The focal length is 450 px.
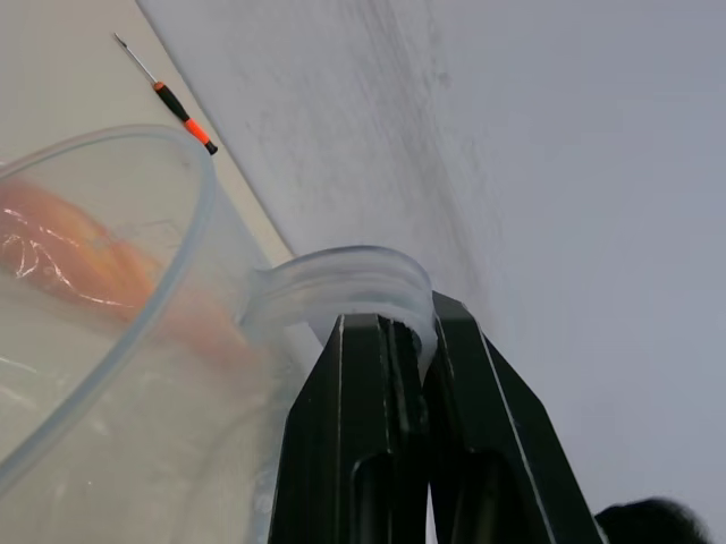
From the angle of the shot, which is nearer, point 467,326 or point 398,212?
point 467,326

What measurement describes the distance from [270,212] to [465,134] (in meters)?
0.28

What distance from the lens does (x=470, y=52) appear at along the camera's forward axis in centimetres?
48.4

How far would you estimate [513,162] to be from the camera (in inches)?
21.58

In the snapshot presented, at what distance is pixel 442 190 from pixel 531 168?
0.11 metres

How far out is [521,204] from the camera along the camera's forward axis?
58.2cm

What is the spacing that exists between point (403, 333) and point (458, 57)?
0.49 m

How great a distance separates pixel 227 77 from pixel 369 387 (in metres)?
0.55

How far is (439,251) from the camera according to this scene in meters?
0.67

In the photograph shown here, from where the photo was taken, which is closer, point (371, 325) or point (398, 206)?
point (371, 325)

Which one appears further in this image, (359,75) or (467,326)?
(359,75)

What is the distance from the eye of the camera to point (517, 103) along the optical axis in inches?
19.83

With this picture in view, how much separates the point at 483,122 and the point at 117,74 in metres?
0.39

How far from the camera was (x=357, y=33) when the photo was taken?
49.4 centimetres

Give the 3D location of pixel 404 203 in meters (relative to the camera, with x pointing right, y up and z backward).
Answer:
(0.059, 0.092, -0.623)

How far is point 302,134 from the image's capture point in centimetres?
57.4

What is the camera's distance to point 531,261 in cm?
64.3

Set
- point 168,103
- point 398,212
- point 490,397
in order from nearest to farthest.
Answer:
1. point 490,397
2. point 168,103
3. point 398,212

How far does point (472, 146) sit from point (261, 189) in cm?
28.6

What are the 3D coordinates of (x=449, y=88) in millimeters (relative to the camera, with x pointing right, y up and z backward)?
(101, 208, -512)

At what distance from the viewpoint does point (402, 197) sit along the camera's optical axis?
617 millimetres

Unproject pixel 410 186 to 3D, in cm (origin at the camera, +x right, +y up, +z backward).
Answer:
(6.5, 11.2, -60.5)

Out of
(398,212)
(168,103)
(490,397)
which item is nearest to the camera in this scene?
(490,397)
